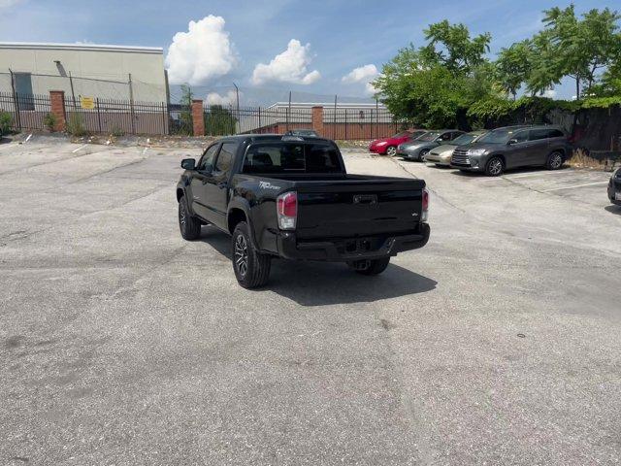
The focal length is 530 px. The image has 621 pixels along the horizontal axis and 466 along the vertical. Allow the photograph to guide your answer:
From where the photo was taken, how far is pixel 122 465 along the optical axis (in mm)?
2869

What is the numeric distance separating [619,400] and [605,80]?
79.3 feet

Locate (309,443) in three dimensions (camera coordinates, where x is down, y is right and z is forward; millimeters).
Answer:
(1243, -9, 3113)

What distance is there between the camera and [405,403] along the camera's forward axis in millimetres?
3590

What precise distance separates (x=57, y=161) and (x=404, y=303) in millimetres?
19801

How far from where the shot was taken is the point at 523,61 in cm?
2733

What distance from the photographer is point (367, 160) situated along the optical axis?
25.1 meters

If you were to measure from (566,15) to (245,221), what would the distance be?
24.5 meters

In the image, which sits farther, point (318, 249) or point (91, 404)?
point (318, 249)

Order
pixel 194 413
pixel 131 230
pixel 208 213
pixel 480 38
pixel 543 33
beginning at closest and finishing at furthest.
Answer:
pixel 194 413, pixel 208 213, pixel 131 230, pixel 543 33, pixel 480 38

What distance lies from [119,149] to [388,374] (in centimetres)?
2562

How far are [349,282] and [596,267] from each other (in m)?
3.82

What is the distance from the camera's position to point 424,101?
1202 inches

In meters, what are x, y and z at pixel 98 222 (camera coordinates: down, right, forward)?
(-0.19, -4.03, 10.01)

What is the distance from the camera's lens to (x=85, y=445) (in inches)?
120

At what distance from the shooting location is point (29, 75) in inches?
1569

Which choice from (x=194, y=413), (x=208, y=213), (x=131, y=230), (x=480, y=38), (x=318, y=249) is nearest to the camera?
(x=194, y=413)

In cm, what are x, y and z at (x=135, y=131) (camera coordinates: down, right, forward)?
(-645, -1114, 3347)

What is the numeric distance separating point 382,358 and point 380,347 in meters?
0.24

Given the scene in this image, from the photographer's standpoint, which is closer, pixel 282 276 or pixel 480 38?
pixel 282 276

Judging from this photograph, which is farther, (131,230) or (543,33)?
(543,33)

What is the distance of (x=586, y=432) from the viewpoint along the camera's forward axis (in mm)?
3258

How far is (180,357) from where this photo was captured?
4.26 metres
